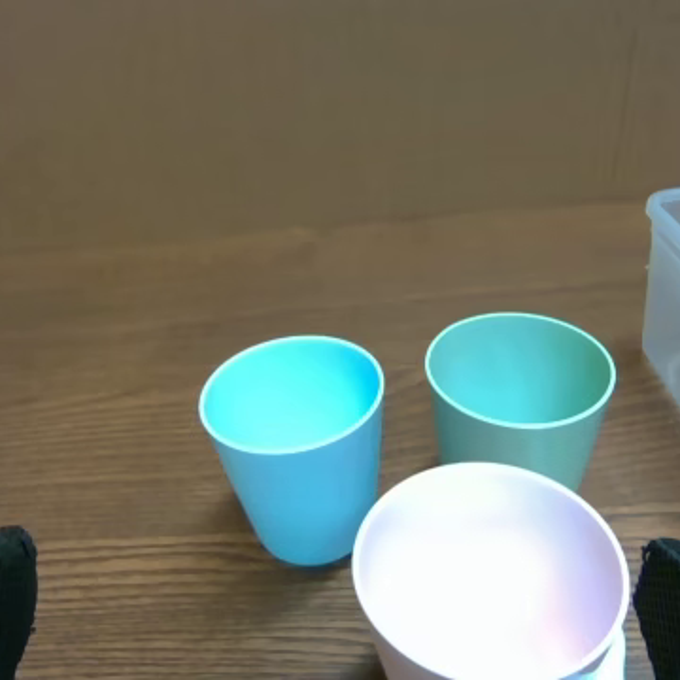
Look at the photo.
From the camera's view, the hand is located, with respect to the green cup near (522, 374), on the left.
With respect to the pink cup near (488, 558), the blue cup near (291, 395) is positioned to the left in the frame.
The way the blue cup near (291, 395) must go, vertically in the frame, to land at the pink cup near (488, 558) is down.
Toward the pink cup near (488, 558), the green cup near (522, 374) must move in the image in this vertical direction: down.
